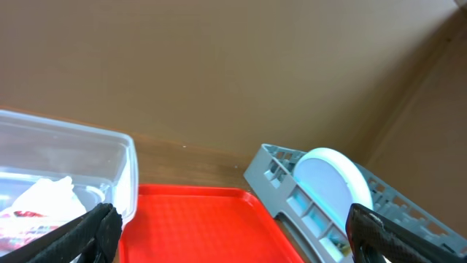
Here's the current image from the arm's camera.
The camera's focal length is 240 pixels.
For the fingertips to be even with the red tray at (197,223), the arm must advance 0.23 m.
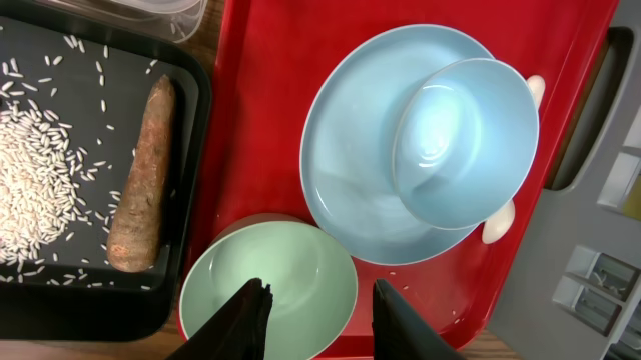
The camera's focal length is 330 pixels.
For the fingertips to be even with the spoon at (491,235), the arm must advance 0.19 m.
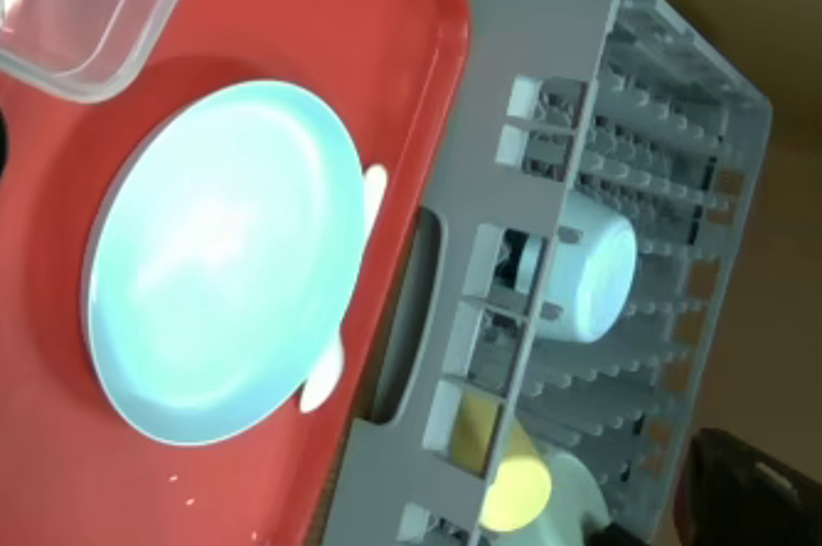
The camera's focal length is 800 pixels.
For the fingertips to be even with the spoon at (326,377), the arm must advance 0.32 m.
